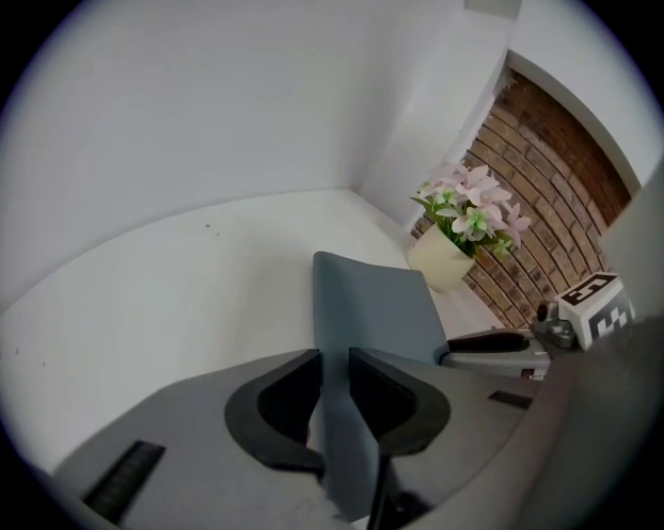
Prompt: Next: the surface at (x=354, y=278) or the surface at (x=247, y=318), which is closer to the camera?
Response: The surface at (x=247, y=318).

Prompt: How far is the notebook at (x=367, y=312) from me, looking through this camera?
Response: 149mm.

Prompt: How far back from the lens is the surface at (x=408, y=179)?
Response: 408mm.

